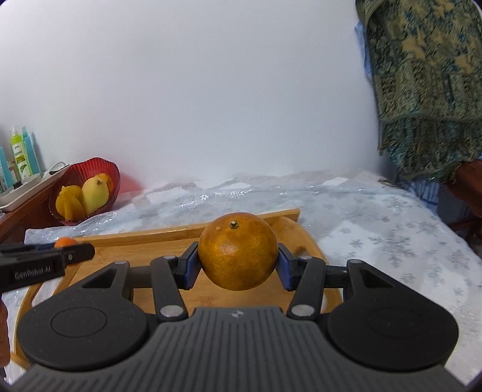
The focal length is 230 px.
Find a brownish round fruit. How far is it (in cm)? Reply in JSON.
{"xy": [238, 245], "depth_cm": 11.3}
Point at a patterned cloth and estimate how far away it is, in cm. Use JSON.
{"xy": [412, 86], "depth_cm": 34.3}
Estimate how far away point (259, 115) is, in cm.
54.1
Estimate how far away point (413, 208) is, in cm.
31.1
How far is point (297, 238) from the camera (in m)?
0.240
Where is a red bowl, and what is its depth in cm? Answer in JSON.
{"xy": [77, 173], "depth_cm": 53.4}
